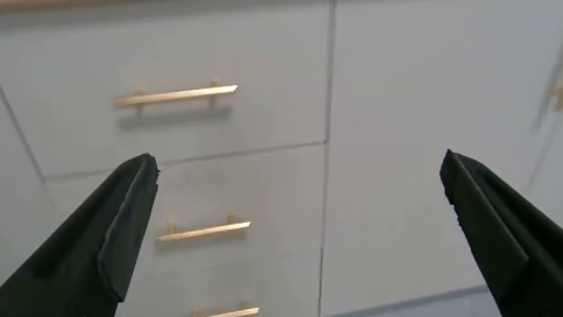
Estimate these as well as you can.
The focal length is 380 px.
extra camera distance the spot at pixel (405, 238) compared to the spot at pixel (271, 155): 201 mm
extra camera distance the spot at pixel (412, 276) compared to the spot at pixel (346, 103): 312 mm
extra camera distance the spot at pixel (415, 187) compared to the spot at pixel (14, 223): 167 mm
